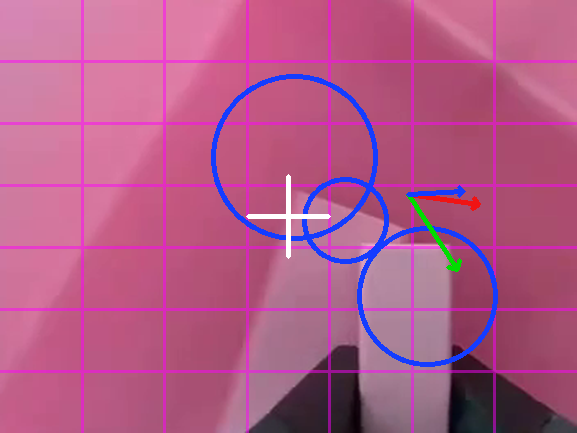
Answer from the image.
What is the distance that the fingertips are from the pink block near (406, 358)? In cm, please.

2.8 centimeters

